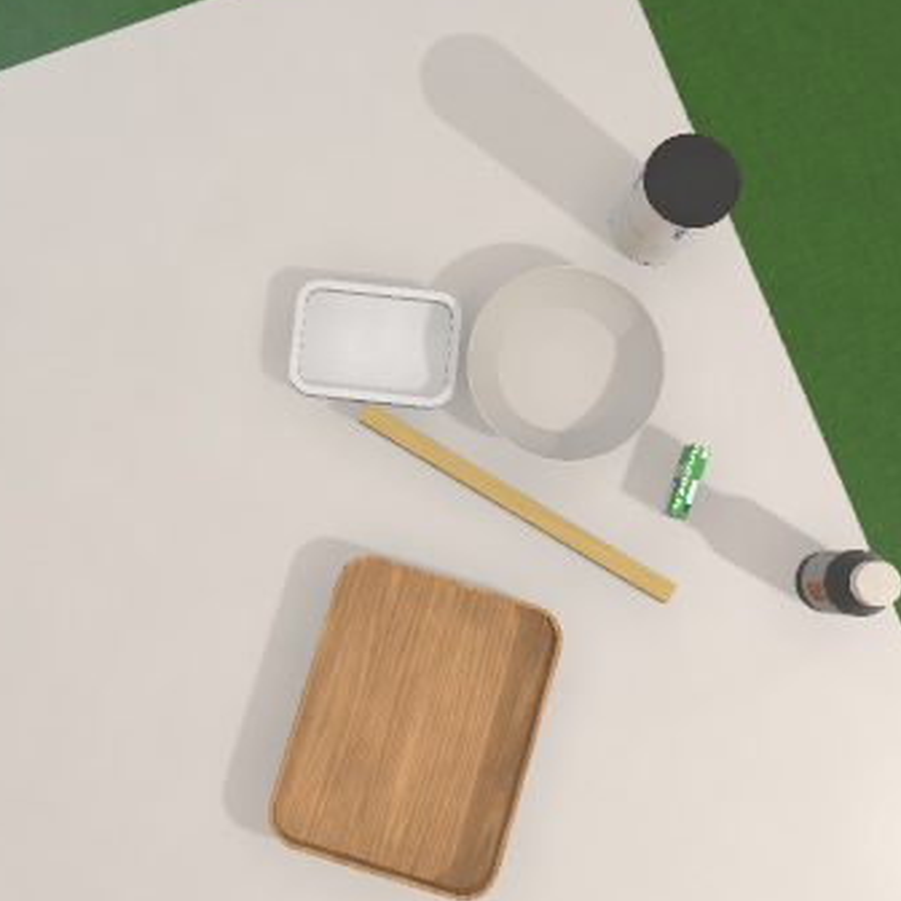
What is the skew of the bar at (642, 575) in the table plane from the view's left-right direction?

Around 31 degrees

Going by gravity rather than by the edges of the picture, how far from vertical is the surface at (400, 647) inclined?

Around 90 degrees

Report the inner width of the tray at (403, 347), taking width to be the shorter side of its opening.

Around 2.9 inches

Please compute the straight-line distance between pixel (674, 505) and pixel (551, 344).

Around 5.9 inches

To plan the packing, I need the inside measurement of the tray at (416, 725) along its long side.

Around 8.1 inches

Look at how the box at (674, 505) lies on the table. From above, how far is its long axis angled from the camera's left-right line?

Around 69 degrees

